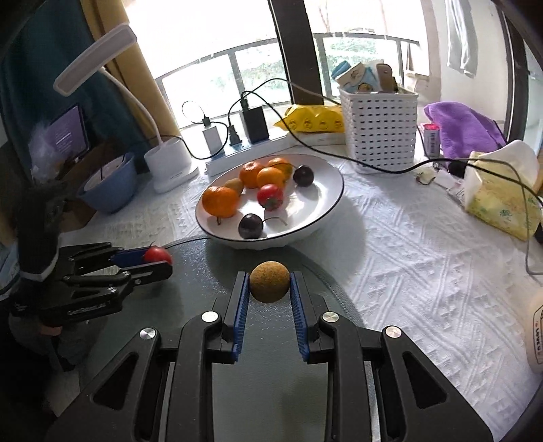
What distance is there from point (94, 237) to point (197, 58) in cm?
182.5

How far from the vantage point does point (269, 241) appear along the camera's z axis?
6.99 inches

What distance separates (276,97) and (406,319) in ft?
6.488

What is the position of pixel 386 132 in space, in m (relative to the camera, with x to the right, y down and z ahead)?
(0.152, -0.115, 0.220)

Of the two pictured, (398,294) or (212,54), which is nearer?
(398,294)

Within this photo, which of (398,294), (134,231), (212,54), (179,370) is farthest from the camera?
(212,54)

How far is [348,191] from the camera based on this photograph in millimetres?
249

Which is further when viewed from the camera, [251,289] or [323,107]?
[323,107]

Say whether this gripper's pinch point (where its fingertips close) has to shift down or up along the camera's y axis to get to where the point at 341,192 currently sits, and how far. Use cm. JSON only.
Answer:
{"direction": "up", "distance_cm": 6.6}

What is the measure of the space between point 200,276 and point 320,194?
165 millimetres

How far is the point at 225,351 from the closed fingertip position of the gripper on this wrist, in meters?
0.067

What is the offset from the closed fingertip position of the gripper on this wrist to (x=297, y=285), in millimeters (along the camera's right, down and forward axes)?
(14, -5, -27)

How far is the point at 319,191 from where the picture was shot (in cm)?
24.9

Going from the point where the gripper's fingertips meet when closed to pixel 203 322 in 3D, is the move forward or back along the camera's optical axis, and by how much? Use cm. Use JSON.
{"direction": "back", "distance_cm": 5.5}

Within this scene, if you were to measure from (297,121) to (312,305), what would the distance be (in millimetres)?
348

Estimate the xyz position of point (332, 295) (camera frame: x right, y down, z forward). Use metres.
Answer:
(0.052, 0.060, 0.158)

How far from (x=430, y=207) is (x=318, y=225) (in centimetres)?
14.8

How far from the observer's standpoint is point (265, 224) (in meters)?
0.230

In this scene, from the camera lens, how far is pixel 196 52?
130.9cm

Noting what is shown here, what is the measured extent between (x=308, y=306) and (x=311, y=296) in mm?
11

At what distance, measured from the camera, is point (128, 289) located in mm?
142

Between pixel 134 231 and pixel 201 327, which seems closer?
pixel 201 327

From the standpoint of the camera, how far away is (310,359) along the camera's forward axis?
65 mm

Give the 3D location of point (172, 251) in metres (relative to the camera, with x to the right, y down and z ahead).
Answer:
(-0.120, 0.036, 0.242)

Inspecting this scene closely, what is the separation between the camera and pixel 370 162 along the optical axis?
0.835 ft

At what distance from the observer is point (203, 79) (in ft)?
4.922

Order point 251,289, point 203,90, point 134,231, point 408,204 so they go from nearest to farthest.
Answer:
point 251,289 → point 408,204 → point 134,231 → point 203,90
